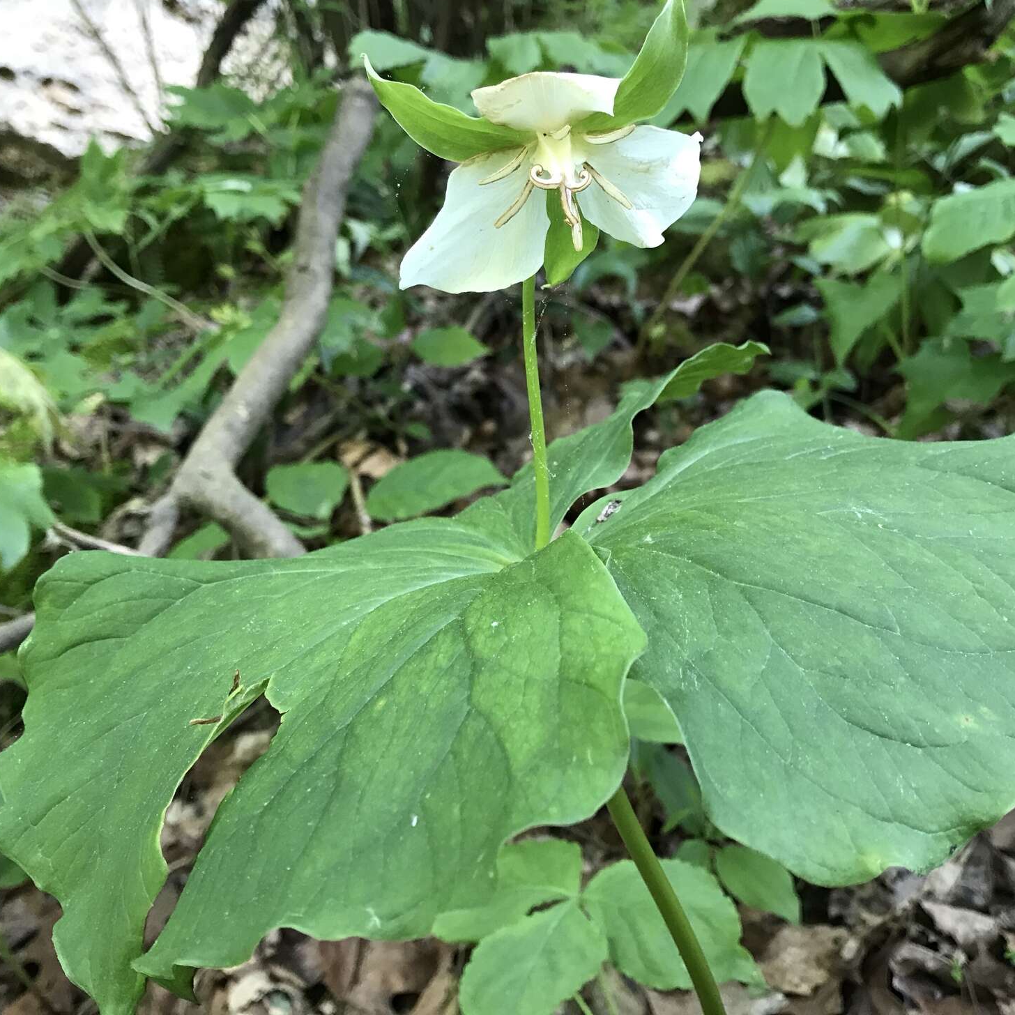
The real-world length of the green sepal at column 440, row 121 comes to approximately 4 cm.
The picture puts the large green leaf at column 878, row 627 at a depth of 18 cm.
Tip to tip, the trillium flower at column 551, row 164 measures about 7 cm.
